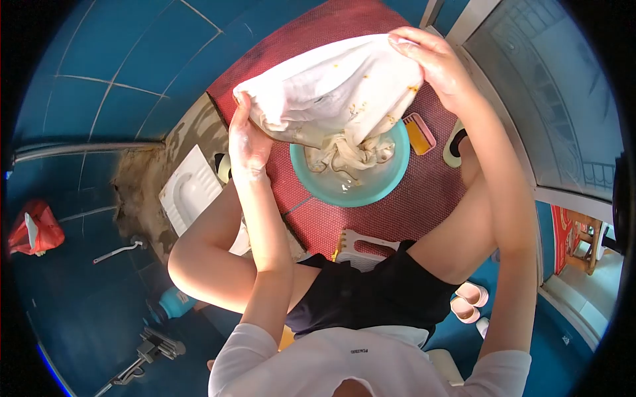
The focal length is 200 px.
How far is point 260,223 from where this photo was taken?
325mm

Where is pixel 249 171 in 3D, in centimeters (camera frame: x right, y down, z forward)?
(-10.0, -4.7, 28.4)

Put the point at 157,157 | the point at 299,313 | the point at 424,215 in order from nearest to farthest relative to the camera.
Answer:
the point at 299,313
the point at 424,215
the point at 157,157

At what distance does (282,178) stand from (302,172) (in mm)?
170

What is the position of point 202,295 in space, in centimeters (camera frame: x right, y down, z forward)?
(-20.2, 16.2, 29.0)

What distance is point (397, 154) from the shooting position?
54.8 cm

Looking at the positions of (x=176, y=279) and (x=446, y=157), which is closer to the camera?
(x=176, y=279)

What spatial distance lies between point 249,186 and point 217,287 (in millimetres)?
184

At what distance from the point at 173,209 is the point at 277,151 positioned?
1.993 ft

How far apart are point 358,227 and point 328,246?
0.130 m

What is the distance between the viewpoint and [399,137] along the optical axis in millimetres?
524

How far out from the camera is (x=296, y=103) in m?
0.258

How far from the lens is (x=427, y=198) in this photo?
2.112 feet

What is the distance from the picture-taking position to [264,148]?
0.285 meters

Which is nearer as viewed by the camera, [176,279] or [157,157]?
[176,279]

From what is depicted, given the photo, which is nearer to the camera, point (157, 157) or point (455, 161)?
point (455, 161)

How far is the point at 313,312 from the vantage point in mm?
384

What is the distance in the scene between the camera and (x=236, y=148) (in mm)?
254

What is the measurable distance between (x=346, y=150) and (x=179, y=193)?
839mm

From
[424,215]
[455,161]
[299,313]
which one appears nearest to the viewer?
[299,313]

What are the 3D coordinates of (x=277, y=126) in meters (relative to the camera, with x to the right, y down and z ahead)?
(-0.061, -0.115, 0.287)

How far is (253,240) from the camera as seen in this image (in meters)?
0.340

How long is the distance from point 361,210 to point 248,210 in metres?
0.460
